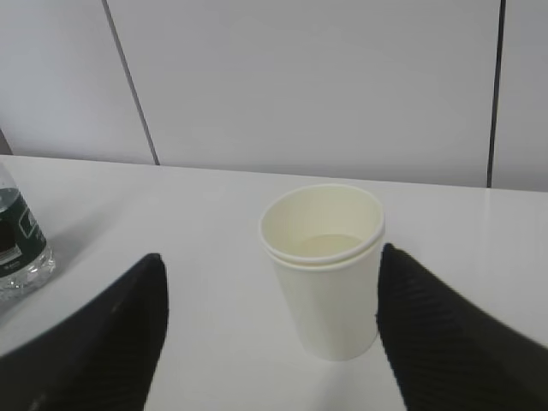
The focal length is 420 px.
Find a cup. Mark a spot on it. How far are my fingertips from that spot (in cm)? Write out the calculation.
Where the fingertips would meet: at (271, 278), depth: about 12.1 cm
Cup: at (322, 231), depth: about 28.1 cm
Ahead = object depth - fingertip depth = 28.1 - 12.1 = 16.0 cm
Right of the fingertips: about 3.2 cm
Down from the fingertips: about 0.2 cm
Straight-line distance = sqrt(ahead^2 + right^2 + down^2) = sqrt(16.0^2 + 3.2^2 + 0.2^2) = 16.3 cm
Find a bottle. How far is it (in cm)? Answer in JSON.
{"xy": [27, 261], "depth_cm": 36.8}
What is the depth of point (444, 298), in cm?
9.0
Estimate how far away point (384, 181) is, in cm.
43.5
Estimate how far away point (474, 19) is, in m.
0.347
